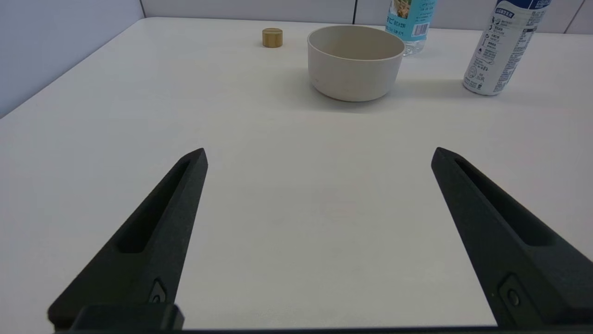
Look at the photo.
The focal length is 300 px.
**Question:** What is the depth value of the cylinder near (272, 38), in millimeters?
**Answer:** 463 millimeters.

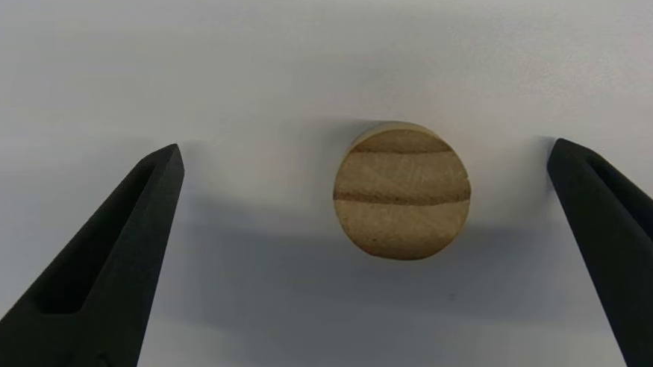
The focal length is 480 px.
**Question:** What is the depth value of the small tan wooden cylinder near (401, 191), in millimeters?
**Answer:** 111 millimeters.

